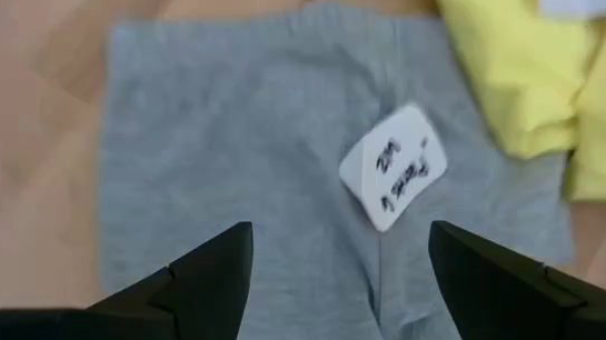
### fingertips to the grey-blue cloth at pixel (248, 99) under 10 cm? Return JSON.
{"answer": true}

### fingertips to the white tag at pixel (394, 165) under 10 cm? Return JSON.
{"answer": true}

